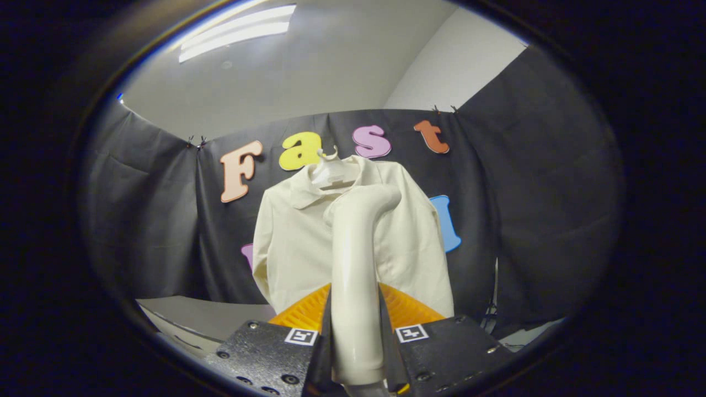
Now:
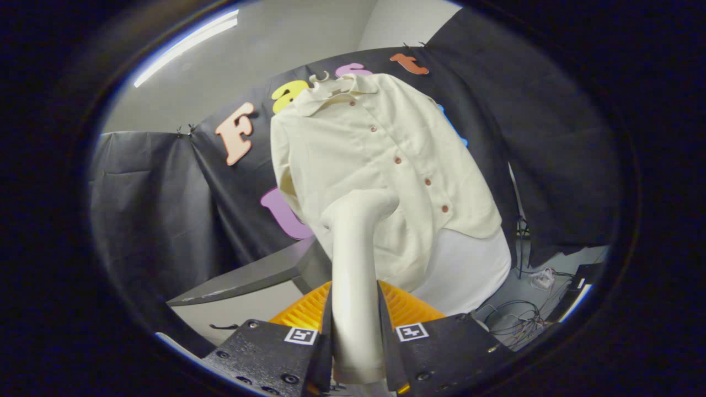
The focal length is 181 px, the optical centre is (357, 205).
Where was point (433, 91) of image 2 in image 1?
[445, 176]
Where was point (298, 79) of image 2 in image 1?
[314, 132]
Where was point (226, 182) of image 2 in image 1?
[216, 216]
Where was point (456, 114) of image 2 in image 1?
[460, 207]
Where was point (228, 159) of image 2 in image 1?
[223, 195]
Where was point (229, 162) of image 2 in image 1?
[223, 199]
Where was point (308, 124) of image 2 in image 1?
[296, 219]
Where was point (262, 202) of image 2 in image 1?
[243, 250]
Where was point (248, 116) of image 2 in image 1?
[254, 157]
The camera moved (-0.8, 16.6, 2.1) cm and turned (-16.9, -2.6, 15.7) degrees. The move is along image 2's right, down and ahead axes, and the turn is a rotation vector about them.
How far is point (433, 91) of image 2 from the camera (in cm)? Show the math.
Same point in image 1: (445, 176)
Lens distortion: too large to triangulate
Depth ≈ 72.4 cm
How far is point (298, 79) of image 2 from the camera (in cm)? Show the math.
Same point in image 1: (314, 132)
Lens distortion: too large to triangulate
Depth ≈ 72.2 cm
